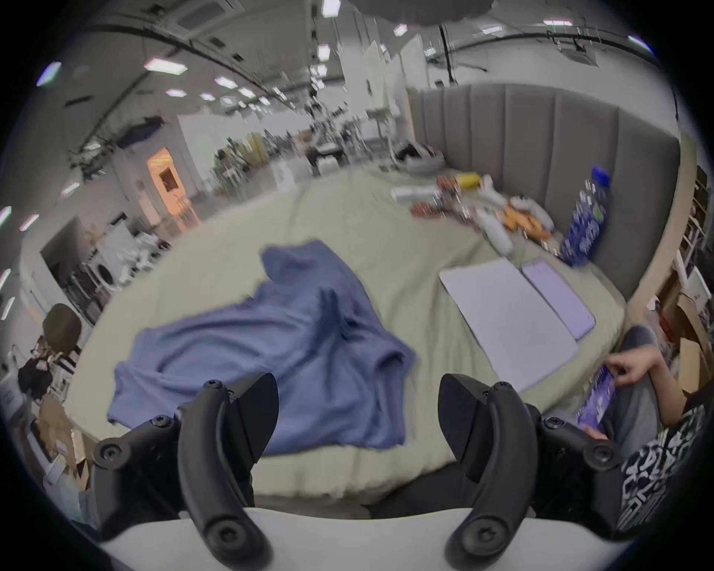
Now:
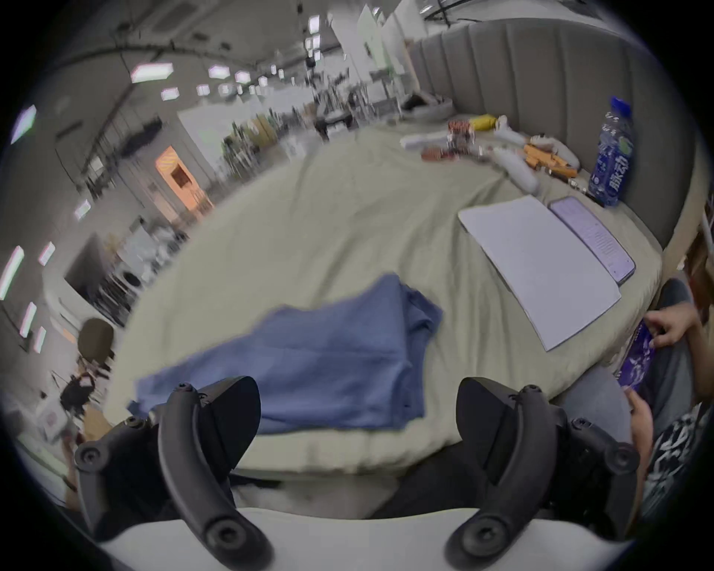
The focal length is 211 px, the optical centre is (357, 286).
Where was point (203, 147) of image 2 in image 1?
[195, 154]
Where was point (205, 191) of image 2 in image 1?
[190, 200]
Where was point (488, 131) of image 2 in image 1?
[473, 189]
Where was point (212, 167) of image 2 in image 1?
[201, 177]
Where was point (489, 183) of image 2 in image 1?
[469, 244]
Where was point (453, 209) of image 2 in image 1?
[435, 268]
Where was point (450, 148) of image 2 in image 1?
[437, 206]
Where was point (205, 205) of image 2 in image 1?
[188, 214]
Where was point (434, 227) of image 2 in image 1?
[418, 284]
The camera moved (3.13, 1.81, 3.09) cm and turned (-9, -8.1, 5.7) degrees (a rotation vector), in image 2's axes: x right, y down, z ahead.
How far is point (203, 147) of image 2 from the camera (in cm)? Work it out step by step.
Same point in image 1: (195, 154)
Lens distortion: too large to triangulate
Estimated depth ≈ 463.7 cm
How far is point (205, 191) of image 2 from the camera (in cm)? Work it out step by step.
Same point in image 1: (190, 200)
Lens distortion: too large to triangulate
Estimated depth ≈ 549.0 cm
